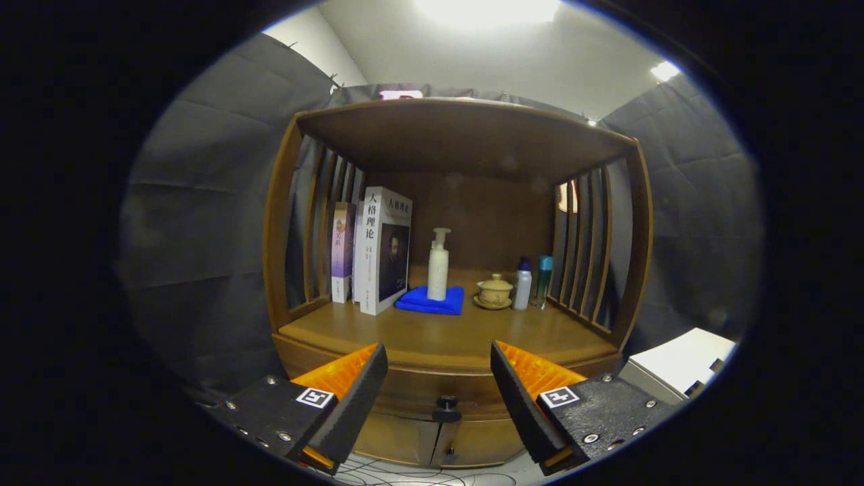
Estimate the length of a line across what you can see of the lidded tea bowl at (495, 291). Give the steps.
True span ≈ 7.4 cm
Edges: (477, 291), (510, 292)
Apparent span = √((510 - 477)² + (292 - 291)²) = 33 px
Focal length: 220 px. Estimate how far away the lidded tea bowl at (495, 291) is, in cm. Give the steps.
Depth = focal length × true span / apparent span = 220 × 7.4 / 33 = 49.3 cm
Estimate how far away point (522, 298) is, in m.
0.463
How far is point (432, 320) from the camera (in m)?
0.397
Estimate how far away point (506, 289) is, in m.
0.460
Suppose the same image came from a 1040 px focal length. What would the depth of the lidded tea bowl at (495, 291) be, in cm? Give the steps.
Depth = focal length × true span / apparent span = 1040 × 7.4 / 33 = 233.2 cm
